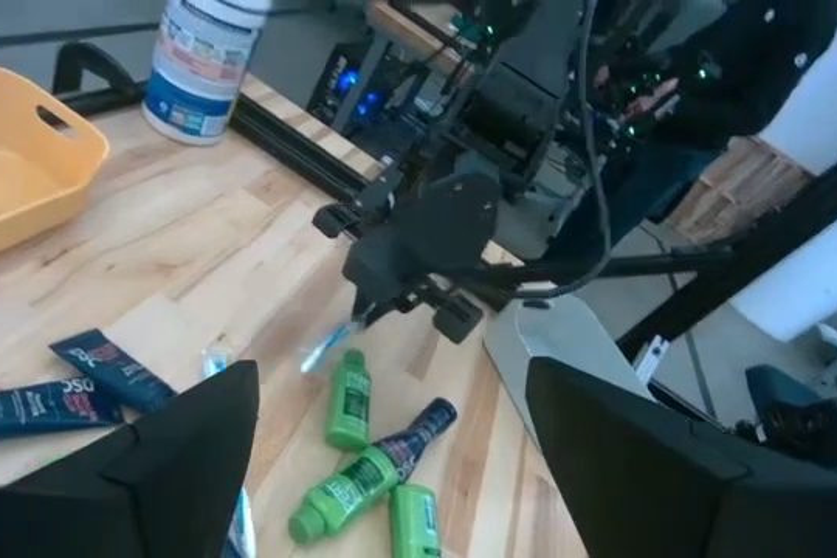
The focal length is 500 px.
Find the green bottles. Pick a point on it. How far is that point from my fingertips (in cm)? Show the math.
Where the fingertips would meet: at (400, 371), depth: about 11.0 cm
Green bottles: at (351, 400), depth: about 44.3 cm
Forward = object depth - fingertip depth = 44.3 - 11.0 = 33.3 cm
Right of the fingertips: about -1.2 cm
Down from the fingertips: about 8.4 cm
Total distance = sqrt(forward^2 + right^2 + down^2) = sqrt(33.3^2 + (-1.2)^2 + 8.4^2) = 34.4 cm
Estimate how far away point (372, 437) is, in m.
0.458
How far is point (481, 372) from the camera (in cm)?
60.1
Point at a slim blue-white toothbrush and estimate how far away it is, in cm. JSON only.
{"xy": [327, 344], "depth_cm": 50.8}
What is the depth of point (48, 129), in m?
0.460
